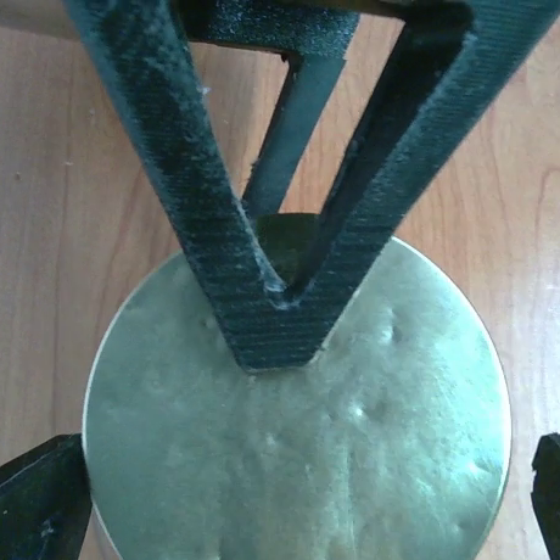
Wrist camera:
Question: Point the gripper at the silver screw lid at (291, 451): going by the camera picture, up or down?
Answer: Up

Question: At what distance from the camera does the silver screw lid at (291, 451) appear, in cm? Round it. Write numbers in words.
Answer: Eight centimetres

